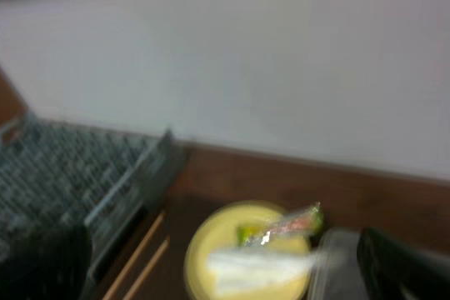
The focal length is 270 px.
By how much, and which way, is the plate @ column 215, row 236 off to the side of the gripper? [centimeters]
Measured left/right from the fingertips, the plate sits 1.1cm to the left.

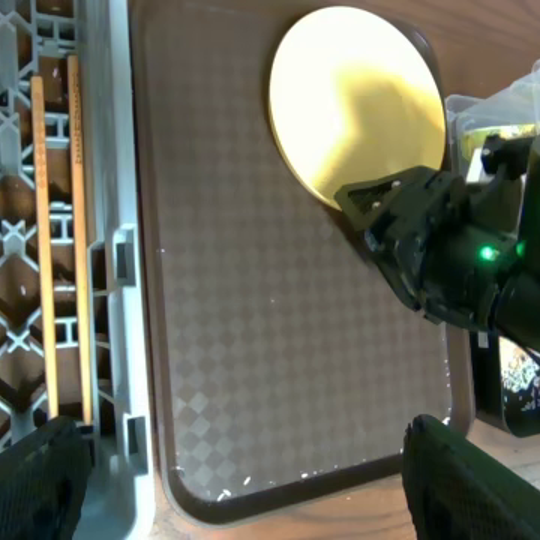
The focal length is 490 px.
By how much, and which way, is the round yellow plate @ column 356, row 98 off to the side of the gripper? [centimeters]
Measured left/right from the fingertips, the round yellow plate sits 10.7cm to the right.

